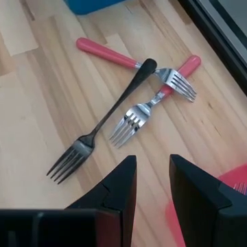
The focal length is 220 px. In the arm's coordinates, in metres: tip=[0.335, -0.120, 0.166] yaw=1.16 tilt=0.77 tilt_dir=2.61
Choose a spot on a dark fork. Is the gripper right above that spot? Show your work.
Dark fork: pixel (81, 147)
Going straight down, the gripper lands at: (126, 196)
Gap right in the image ≈ -0.058 m
Gap up in the image ≈ 0.055 m
Image right, in the arm's axes = (cos(yaw), sin(yaw)) = (cos(1.16), sin(1.16)) = (0.399, 0.917)
Image up, in the arm's axes = (-sin(yaw), cos(yaw)) = (-0.917, 0.399)
Move = gap right × image right + gap up × image up = -0.058 × (0.399, 0.917) + 0.055 × (-0.917, 0.399) = (-0.074, -0.031) m
Goal = tip + move = (0.335, -0.120) + (-0.074, -0.031) = (0.261, -0.151) m
Length of the move = √((-0.074)² + (-0.031)²) = 0.080 m
Lined up (within 0.02 m)? 0.080 ≥ 0.02, so no
